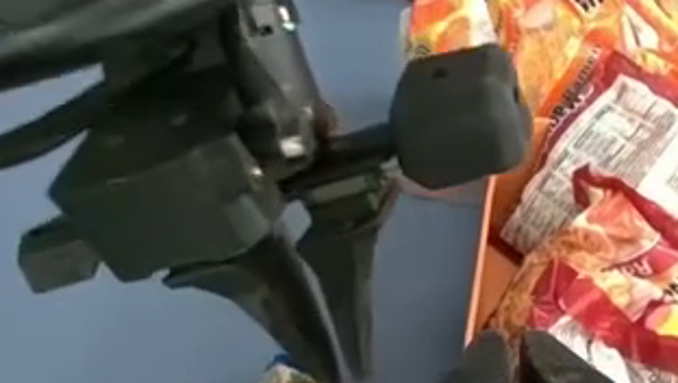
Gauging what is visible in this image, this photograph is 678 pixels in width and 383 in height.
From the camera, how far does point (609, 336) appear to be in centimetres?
26.8

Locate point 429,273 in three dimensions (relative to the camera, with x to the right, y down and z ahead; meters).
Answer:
(0.053, 0.048, 0.409)

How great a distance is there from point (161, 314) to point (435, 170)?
0.637ft

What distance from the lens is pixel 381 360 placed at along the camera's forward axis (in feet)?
1.19

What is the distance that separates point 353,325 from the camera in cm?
26.7

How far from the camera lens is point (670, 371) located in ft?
0.85

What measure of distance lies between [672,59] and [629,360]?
21.0 cm

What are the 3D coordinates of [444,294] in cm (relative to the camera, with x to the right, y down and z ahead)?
(6.1, 5.9, 39.8)

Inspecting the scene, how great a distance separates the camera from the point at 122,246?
20.6 centimetres

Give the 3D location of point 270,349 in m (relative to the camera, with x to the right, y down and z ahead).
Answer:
(-0.033, 0.079, 0.358)

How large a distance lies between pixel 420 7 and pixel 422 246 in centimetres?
13.8

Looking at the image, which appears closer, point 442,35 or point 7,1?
point 7,1

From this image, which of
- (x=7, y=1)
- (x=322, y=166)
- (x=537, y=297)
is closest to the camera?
(x=7, y=1)

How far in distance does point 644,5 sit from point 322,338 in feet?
1.00

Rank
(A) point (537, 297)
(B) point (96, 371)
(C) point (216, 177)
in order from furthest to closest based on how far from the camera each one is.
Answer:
1. (B) point (96, 371)
2. (A) point (537, 297)
3. (C) point (216, 177)

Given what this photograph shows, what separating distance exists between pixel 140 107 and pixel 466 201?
0.928ft

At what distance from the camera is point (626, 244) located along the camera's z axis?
325mm

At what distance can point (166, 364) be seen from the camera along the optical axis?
0.34 meters

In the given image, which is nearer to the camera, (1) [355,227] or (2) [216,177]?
(2) [216,177]

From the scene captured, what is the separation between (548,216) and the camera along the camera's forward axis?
38.6cm

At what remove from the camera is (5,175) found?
1.367 feet

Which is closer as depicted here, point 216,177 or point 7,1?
point 7,1

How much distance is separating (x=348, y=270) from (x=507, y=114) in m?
0.08
